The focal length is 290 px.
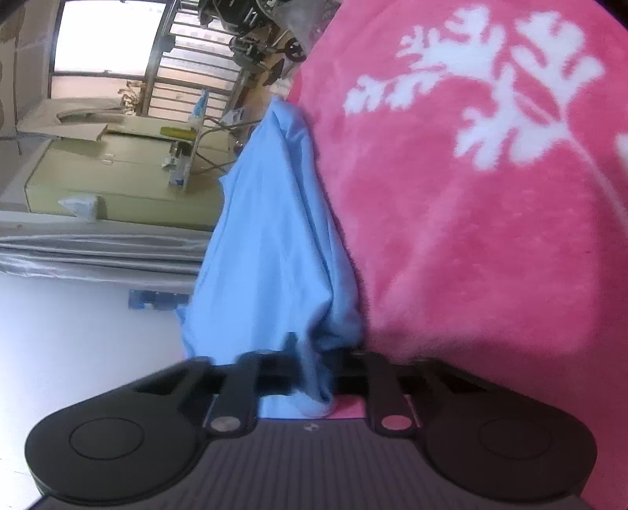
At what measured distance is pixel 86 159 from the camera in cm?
150.9

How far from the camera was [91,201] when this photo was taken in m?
1.434

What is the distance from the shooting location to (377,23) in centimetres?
12.1

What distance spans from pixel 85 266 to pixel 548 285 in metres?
1.894

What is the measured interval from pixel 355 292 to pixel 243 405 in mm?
74

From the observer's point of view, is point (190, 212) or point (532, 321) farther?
point (190, 212)

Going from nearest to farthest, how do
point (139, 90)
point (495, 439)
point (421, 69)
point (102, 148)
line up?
point (495, 439), point (421, 69), point (102, 148), point (139, 90)

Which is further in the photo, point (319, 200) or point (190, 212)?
point (190, 212)

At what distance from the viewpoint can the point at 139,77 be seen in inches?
78.15

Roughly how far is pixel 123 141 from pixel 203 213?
970mm

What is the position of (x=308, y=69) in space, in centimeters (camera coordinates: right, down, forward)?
(-0.4, -16.4, 19.8)

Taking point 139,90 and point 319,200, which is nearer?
point 319,200

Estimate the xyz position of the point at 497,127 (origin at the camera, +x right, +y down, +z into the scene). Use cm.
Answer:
(5.9, -4.6, 7.2)

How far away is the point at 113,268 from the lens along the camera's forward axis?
1422 millimetres

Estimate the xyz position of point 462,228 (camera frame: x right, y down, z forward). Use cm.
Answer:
(4.8, -1.3, 8.6)

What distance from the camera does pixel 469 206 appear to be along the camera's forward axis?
8.4 centimetres

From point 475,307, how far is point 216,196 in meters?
2.086

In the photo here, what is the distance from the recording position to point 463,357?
0.084m

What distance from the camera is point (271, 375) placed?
89 mm

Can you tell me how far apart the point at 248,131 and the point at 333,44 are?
2.262 metres

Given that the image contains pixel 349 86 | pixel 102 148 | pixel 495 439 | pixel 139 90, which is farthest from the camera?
pixel 139 90

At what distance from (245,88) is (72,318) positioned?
7.865 feet

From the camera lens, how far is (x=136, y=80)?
1.992 metres
